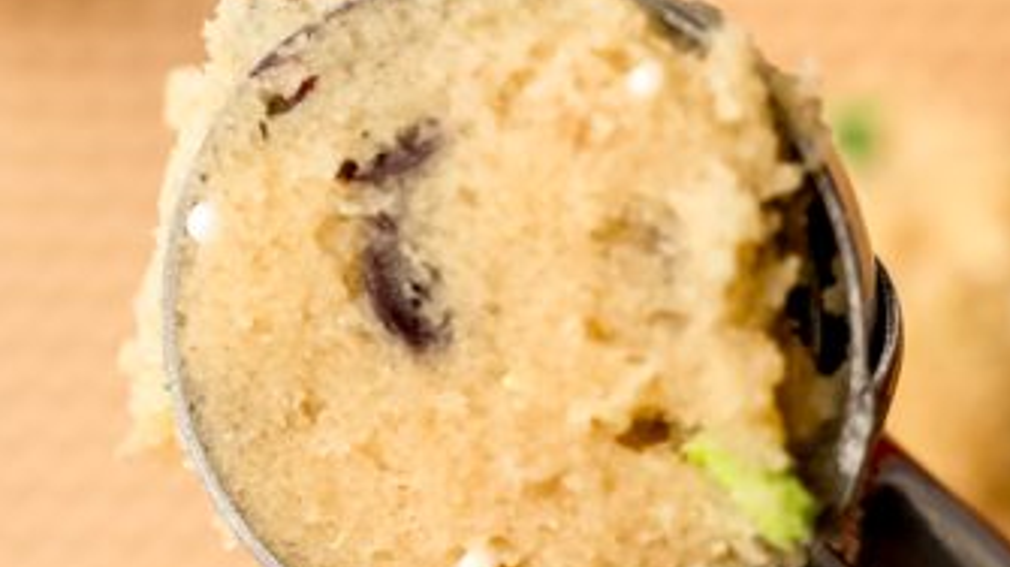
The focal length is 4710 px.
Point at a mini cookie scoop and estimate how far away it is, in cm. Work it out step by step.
Location: (411, 306)
Endpoints: (194, 158), (878, 429)
Size in the image = √((878 - 194)² + (429 - 158)²) = 736 px
Real size ≈ 3.9 cm
Depth = focal length · real size / size in the image = 4710 · 3.9 / 736 = 25.0 cm
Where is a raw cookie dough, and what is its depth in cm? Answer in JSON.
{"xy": [492, 321], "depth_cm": 25.6}
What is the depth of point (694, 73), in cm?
25.4
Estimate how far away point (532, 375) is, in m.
0.256
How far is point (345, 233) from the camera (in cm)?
25.8
